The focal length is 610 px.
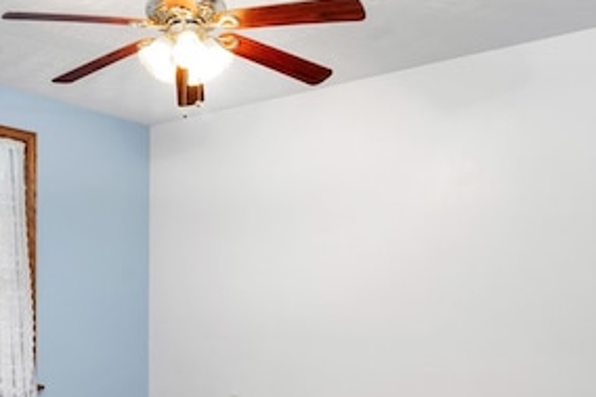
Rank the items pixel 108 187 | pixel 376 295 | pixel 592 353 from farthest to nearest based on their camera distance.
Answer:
pixel 108 187, pixel 376 295, pixel 592 353

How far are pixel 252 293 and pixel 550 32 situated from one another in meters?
2.21

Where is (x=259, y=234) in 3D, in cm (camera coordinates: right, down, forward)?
(-28, 25, 417)

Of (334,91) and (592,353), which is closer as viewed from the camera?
(592,353)

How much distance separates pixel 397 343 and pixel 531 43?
5.55 feet

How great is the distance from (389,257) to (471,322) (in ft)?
1.88

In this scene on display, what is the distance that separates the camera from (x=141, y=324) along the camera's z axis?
4.54 m

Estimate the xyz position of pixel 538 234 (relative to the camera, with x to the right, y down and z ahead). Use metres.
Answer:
(1.16, 0.20, 3.30)

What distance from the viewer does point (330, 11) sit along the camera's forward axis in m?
1.95

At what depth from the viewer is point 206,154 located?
4471 millimetres

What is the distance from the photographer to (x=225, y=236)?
4308 mm

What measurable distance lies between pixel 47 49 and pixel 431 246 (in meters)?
2.32

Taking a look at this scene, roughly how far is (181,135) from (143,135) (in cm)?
34

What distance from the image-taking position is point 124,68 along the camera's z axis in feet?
11.2

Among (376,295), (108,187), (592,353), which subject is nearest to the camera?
(592,353)

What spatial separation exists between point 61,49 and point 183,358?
7.83 ft

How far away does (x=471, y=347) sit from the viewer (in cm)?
340

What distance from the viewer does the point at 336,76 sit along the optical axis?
149 inches

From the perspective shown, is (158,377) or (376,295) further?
(158,377)

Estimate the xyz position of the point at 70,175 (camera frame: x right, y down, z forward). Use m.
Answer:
(-1.58, -0.16, 4.06)

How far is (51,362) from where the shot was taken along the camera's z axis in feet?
12.4

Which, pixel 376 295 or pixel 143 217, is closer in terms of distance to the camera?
pixel 376 295

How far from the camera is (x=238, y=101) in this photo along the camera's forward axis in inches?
166
